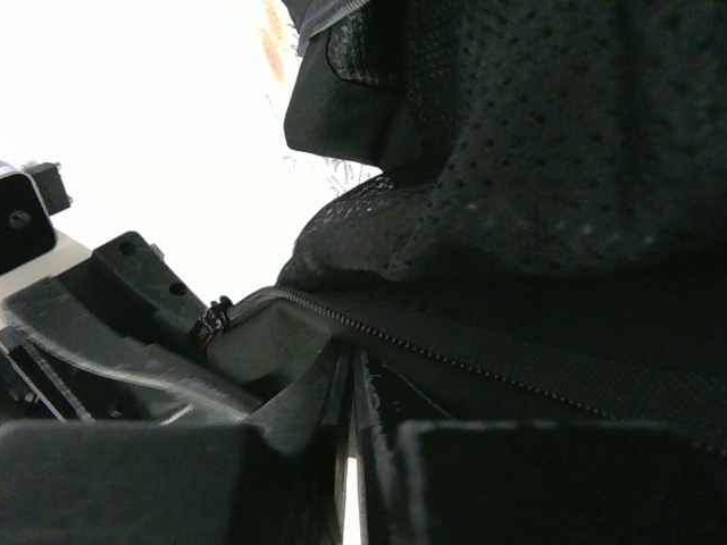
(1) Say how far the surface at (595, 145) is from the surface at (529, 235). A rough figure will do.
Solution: approx. 2 centimetres
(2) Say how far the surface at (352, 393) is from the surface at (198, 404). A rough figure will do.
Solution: approx. 8 centimetres
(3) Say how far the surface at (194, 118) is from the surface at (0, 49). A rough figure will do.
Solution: approx. 21 centimetres
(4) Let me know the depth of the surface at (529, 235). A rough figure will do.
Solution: approx. 10 centimetres
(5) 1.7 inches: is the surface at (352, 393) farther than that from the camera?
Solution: yes
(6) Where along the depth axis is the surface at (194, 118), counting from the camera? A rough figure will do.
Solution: approx. 59 centimetres
